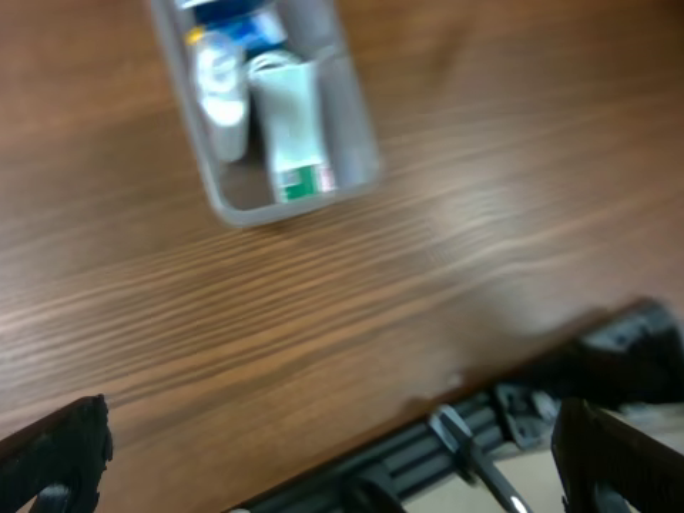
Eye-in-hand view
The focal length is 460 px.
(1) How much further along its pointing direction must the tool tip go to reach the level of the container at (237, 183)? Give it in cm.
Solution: 34.4 cm
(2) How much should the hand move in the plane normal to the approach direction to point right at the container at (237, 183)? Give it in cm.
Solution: 9.0 cm left / 5.4 cm down
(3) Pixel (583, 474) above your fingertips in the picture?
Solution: no
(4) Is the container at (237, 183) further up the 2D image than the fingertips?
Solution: yes
